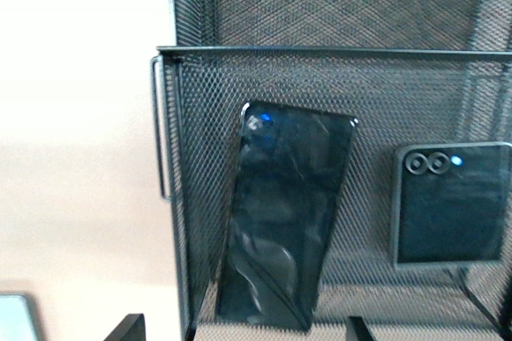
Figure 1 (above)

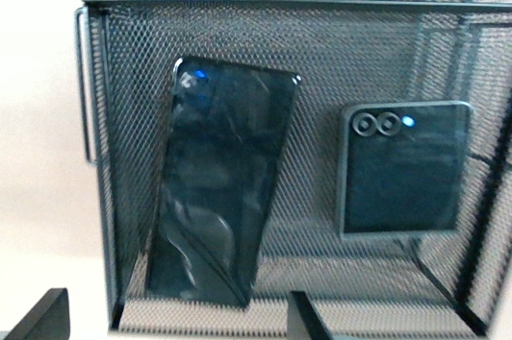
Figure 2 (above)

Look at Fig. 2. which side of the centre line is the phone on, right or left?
right

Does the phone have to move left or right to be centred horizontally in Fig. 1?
left

